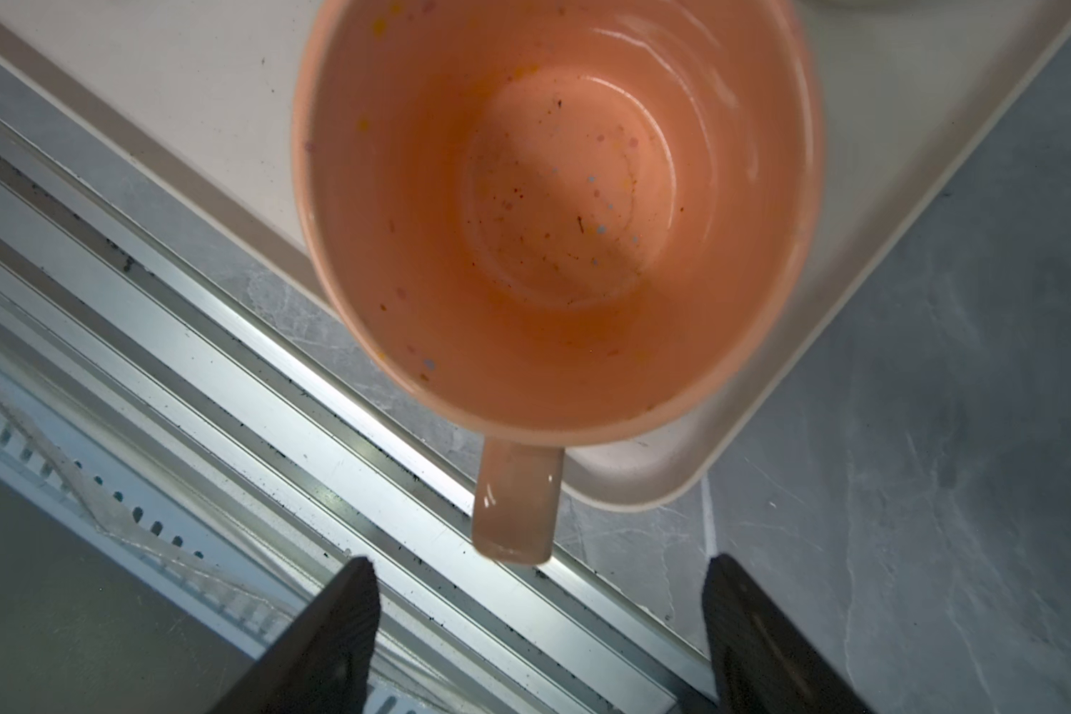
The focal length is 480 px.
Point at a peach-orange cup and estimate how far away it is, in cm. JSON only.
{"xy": [557, 116], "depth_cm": 15.0}
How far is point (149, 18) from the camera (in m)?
0.175
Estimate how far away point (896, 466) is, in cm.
18.0
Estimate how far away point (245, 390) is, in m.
0.203
